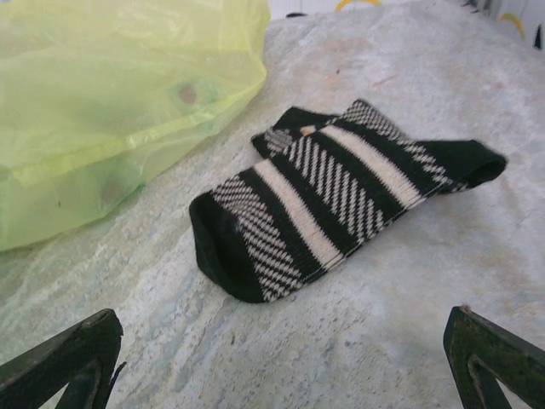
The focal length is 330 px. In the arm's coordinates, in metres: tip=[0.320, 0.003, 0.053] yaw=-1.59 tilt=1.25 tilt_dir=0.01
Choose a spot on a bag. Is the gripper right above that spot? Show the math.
Bag: at (114, 87)
Where the gripper would land: (296, 380)
Offset right in the picture ≈ -0.103 m
Offset up in the picture ≈ 0.156 m
Picture right, in the arm's axes = (cos(yaw), sin(yaw)) = (cos(-1.59), sin(-1.59)) = (-0.019, -1.000)
Picture up, in the arm's axes = (-sin(yaw), cos(yaw)) = (1.000, -0.019)
Move = offset right × picture right + offset up × picture up = -0.103 × (-0.019, -1.000) + 0.156 × (1.000, -0.019) = (0.158, 0.100) m
Target = tip + move = (0.320, 0.003) + (0.158, 0.100) = (0.478, 0.103) m
Length of the move = √(0.158² + 0.100²) = 0.187 m
Lined up (within 0.02 m)? 0.187 ≥ 0.02, so no
